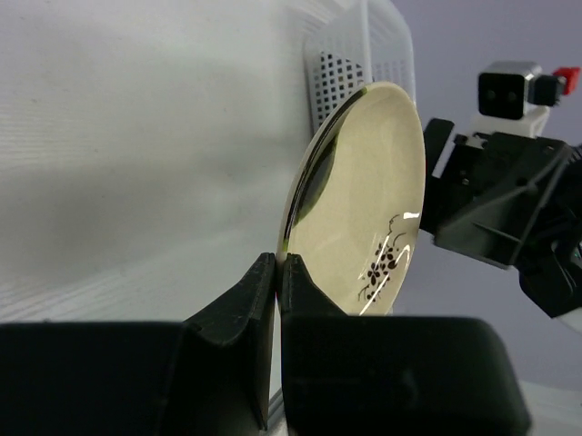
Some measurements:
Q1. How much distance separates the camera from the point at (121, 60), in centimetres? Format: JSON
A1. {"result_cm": 25.3}

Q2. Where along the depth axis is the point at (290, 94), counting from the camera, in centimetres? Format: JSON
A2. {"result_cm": 46.0}

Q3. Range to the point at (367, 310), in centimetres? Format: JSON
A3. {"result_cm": 22.5}

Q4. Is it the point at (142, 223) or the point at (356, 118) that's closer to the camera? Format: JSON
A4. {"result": "point at (356, 118)"}

